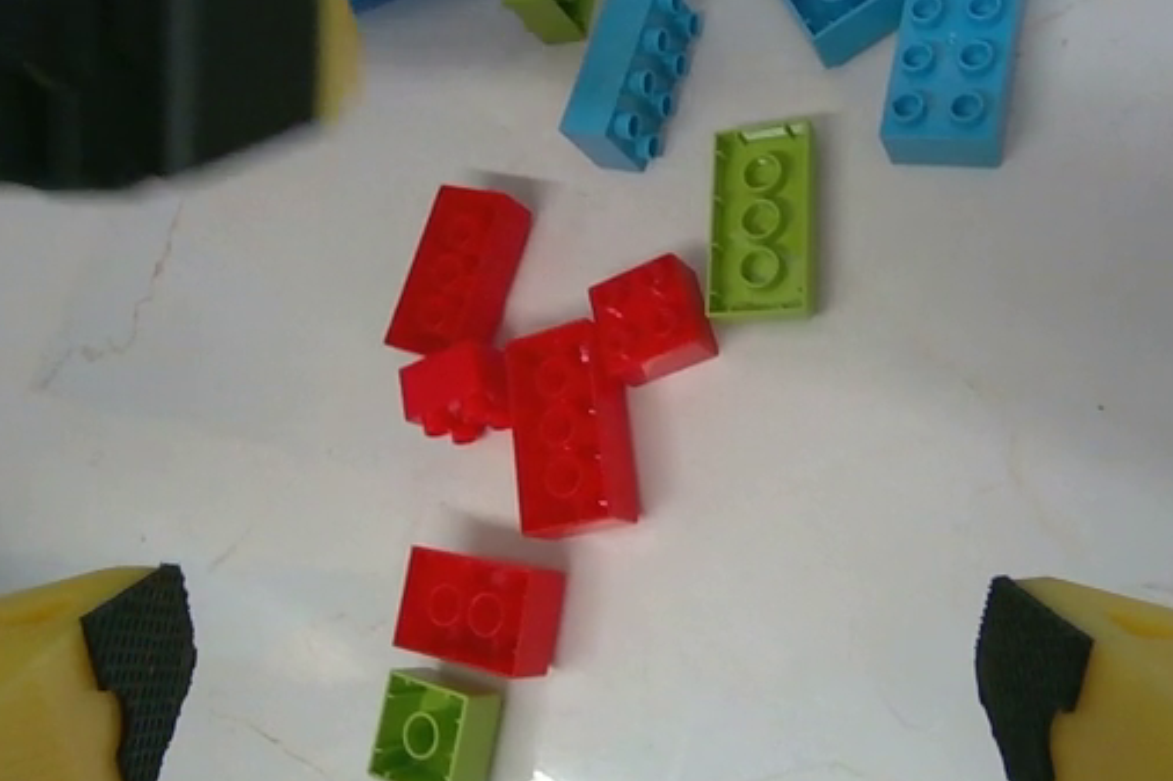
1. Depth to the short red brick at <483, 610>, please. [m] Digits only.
0.280
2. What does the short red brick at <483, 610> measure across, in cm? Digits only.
3.2
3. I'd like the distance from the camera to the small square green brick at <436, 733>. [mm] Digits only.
273
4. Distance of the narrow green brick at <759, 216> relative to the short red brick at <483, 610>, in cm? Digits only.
15.0
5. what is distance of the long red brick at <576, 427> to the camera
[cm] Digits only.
28.2
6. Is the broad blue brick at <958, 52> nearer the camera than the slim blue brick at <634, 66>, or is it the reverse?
broad blue brick
